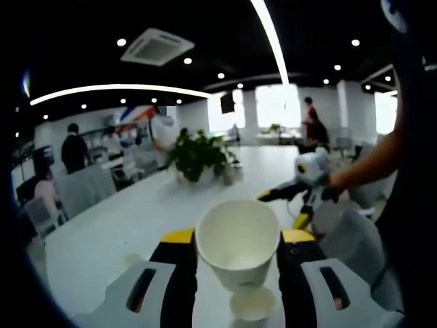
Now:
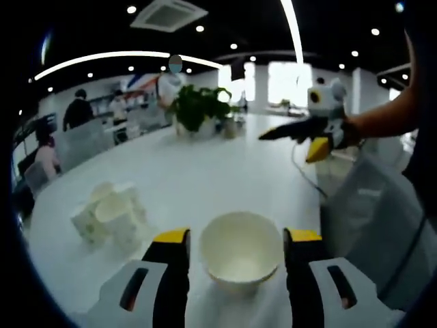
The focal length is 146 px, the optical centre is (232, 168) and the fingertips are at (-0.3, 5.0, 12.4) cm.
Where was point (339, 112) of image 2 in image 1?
[321, 180]
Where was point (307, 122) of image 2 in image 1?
[295, 185]
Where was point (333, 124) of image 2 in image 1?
[315, 194]
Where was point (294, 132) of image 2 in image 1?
[284, 194]
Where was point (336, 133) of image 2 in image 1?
[316, 205]
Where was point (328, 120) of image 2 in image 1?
[312, 189]
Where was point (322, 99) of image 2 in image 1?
[307, 170]
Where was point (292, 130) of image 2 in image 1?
[282, 193]
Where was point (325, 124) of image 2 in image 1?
[308, 195]
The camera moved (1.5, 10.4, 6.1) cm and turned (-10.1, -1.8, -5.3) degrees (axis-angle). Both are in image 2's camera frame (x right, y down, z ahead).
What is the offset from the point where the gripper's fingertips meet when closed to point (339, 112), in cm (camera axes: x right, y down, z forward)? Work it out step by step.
In image 1: (321, 180)
Lens distortion: too large to triangulate
Estimated depth ≈ 20.4 cm
Right of the camera ≈ 19.7 cm
Down from the camera ≈ -10.3 cm
Offset = (right, down, depth) − fingertips = (19.7, -10.3, 20.4) − (-0.3, 5.0, 12.4) = (20.0, -15.3, 8.0) cm
Is that point where the fingertips would close? no
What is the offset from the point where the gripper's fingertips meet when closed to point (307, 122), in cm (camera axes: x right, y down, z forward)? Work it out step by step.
In image 1: (295, 185)
Lens distortion: too large to triangulate
Estimated depth ≈ 27.5 cm
Right of the camera ≈ 16.1 cm
Down from the camera ≈ -9.8 cm
Offset = (right, down, depth) − fingertips = (16.1, -9.8, 27.5) − (-0.3, 5.0, 12.4) = (16.4, -14.8, 15.1) cm
Is that point where the fingertips would close? no
